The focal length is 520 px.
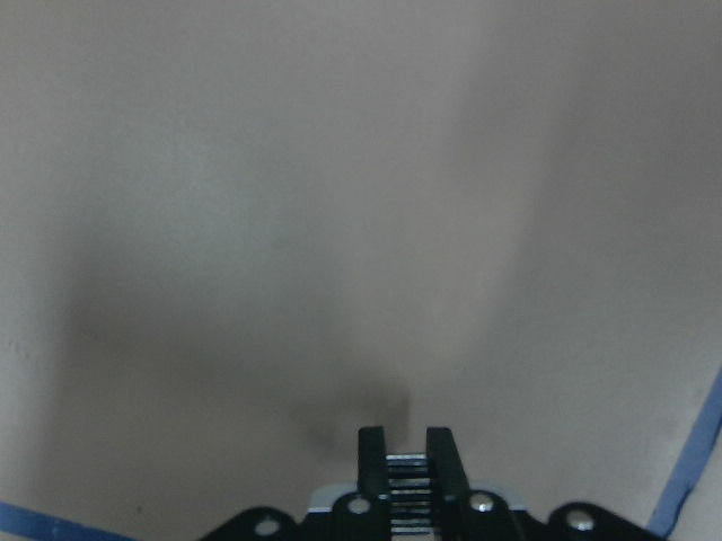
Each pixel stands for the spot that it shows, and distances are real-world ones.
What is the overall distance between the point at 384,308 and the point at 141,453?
0.097 meters

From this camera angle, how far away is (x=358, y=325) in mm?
175

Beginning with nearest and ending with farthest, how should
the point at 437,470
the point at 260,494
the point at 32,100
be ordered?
1. the point at 437,470
2. the point at 32,100
3. the point at 260,494

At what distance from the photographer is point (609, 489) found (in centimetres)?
18.9

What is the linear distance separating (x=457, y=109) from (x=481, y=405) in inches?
3.91

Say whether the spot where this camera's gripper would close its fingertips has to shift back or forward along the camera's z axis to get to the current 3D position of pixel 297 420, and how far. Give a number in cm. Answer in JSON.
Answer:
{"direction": "forward", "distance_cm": 1.9}

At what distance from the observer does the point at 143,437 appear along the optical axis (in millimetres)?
178

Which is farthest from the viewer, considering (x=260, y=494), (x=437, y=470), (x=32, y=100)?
(x=260, y=494)

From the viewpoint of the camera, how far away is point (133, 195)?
0.164 m

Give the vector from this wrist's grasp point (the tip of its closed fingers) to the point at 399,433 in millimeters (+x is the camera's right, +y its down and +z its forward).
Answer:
(0, -2, 21)

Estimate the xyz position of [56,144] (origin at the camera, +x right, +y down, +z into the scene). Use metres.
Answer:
(-0.095, -0.039, 0.161)

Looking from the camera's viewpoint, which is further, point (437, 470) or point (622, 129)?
point (622, 129)

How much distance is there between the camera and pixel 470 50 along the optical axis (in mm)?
162

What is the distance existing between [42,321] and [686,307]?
215mm

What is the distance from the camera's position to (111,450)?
0.178m

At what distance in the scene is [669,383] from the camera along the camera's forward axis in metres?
0.184

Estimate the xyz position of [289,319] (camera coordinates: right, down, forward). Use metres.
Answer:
(-0.025, 0.016, 0.173)

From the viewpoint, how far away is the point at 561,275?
0.575ft

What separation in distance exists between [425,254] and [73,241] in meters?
0.113

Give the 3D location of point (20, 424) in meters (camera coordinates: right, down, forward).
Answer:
(-0.115, 0.051, 0.175)

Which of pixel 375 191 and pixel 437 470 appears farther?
pixel 375 191

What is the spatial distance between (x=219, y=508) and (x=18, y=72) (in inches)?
6.10

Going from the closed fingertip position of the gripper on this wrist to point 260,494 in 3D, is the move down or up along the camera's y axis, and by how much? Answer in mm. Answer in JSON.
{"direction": "down", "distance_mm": 20}

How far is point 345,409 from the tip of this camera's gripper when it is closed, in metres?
0.029

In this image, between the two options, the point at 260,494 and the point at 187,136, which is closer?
the point at 187,136

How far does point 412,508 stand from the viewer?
0.139 metres

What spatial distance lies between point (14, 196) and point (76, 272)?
2.9cm
